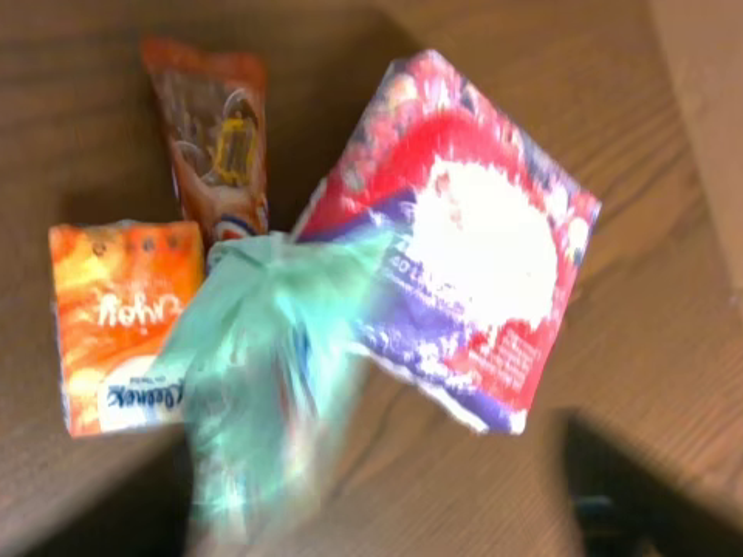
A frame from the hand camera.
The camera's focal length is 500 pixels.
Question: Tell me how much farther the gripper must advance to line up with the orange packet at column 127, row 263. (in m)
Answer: 0.092

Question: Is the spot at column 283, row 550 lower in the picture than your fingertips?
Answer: yes

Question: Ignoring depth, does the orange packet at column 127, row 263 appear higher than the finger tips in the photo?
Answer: yes

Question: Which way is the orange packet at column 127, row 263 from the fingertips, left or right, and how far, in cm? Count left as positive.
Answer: 8.6

